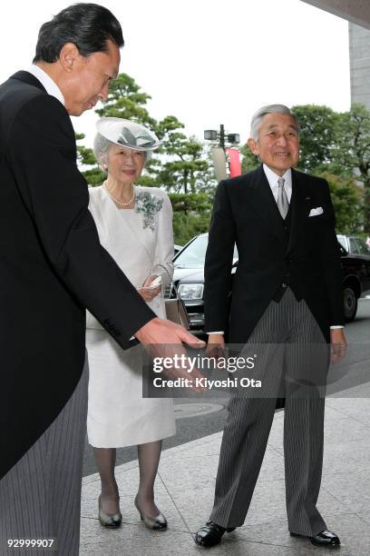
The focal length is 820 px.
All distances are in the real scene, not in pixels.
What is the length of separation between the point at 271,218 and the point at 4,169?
2047mm

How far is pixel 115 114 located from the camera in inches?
1341

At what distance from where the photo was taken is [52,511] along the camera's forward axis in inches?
74.1

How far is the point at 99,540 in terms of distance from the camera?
3.76 meters

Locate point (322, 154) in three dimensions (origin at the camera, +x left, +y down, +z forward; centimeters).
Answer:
(-984, -880, 5888)

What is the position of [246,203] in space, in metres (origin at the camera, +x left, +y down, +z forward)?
(-0.27, -0.33, 3.63)

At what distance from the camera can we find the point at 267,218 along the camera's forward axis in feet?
11.8

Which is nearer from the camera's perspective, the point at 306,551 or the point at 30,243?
the point at 30,243

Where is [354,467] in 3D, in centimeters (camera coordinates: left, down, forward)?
(-97, 109, 472)

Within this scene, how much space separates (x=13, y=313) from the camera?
1.75 metres

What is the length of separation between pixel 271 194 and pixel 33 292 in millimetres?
2048

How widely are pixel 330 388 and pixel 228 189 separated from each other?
178 inches

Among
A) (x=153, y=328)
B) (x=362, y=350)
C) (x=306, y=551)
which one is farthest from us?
(x=362, y=350)

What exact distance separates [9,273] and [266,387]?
2.10 metres

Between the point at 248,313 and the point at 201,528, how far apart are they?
0.99m

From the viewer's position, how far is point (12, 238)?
1.73 m

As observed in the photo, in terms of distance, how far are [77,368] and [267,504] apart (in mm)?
2530

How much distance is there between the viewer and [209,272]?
3.71m

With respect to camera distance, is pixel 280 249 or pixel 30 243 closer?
pixel 30 243

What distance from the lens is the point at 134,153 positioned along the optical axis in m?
4.17

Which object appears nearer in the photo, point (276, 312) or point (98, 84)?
point (98, 84)

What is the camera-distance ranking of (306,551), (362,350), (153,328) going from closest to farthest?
1. (153,328)
2. (306,551)
3. (362,350)

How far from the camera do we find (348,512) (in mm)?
3945
